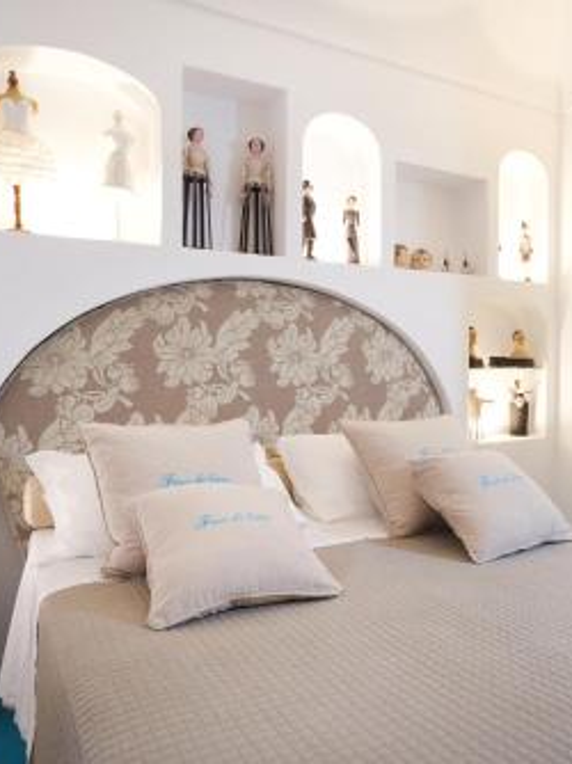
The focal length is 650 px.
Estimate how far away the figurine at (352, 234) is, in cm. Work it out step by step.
Endpoints: (351, 194), (352, 264)
Real span ≈ 31.9 cm
Span in pixels = sqrt((352 - 351)^2 + (264 - 194)^2) = 70 px
Distance from the camera = focal length * real span / span in pixels = 650 * 31.9 / 70 = 296.2 cm
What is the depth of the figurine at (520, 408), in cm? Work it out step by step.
Endpoints: (520, 380), (519, 436)
Real span ≈ 30.8 cm
Span in pixels = sqrt((520 - 519)^2 + (436 - 380)^2) = 56 px
Distance from the camera = focal length * real span / span in pixels = 650 * 30.8 / 56 = 357.5 cm
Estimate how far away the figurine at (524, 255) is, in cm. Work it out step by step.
Endpoints: (527, 220), (524, 282)
Real span ≈ 33.5 cm
Span in pixels = sqrt((527 - 524)^2 + (282 - 220)^2) = 62 px
Distance from the camera = focal length * real span / span in pixels = 650 * 33.5 / 62 = 351.2 cm
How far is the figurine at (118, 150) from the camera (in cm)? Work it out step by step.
Endpoints: (118, 110), (118, 189)
Real span ≈ 29.3 cm
Span in pixels = 189 - 110 = 79 px
Distance from the camera = focal length * real span / span in pixels = 650 * 29.3 / 79 = 241.1 cm
